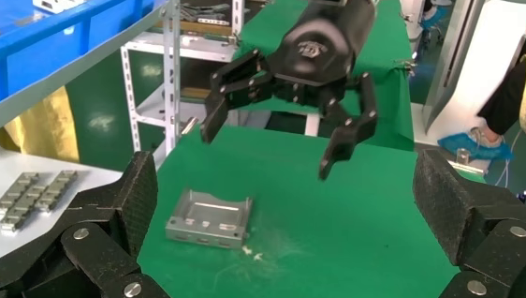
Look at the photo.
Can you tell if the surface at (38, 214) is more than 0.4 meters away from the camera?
yes
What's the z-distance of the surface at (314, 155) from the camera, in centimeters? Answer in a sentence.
The surface at (314, 155) is at a depth of 73.9 centimeters.
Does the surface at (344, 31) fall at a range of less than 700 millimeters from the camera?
yes
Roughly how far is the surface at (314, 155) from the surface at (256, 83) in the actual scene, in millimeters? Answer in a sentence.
Taking depth into account, the surface at (314, 155) and the surface at (256, 83) are 410 millimeters apart.
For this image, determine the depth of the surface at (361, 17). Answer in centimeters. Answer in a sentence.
The distance from the camera to the surface at (361, 17) is 35.4 centimeters.
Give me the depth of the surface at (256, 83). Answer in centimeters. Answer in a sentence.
Looking through the camera, the surface at (256, 83) is about 34.7 centimeters away.
